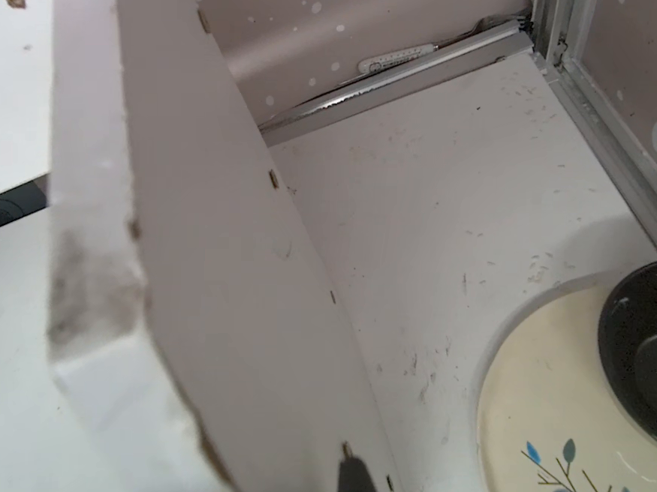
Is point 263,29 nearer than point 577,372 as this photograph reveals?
No

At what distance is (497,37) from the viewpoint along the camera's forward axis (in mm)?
551

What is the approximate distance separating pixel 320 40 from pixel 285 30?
43mm

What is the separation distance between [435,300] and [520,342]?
0.221 ft

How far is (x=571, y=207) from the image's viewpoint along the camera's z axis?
1.431ft

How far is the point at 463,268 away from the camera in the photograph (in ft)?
1.410

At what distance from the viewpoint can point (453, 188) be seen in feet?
1.512

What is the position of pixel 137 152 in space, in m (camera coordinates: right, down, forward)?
(-0.026, -0.012, 0.065)

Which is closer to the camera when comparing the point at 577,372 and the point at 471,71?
the point at 577,372

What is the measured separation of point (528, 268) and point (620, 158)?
0.516 feet

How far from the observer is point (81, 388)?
0.172 feet

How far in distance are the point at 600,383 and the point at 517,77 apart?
26.9 centimetres

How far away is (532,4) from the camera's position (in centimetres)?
56.3

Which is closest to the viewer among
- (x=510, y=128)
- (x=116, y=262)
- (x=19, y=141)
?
(x=116, y=262)

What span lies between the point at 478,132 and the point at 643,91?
0.461 feet

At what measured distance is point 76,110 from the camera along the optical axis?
0.066m

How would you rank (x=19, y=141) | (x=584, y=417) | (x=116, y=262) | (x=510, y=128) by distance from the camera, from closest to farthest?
(x=116, y=262) < (x=19, y=141) < (x=584, y=417) < (x=510, y=128)

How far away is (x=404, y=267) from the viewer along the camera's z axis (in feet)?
1.440

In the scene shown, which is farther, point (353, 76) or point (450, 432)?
point (353, 76)

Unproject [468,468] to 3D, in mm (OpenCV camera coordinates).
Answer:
(93, 141, 371)

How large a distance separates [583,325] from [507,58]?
0.261 meters

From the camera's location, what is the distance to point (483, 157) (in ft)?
1.537

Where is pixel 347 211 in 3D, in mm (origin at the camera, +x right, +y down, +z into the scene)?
(15, -31, 470)
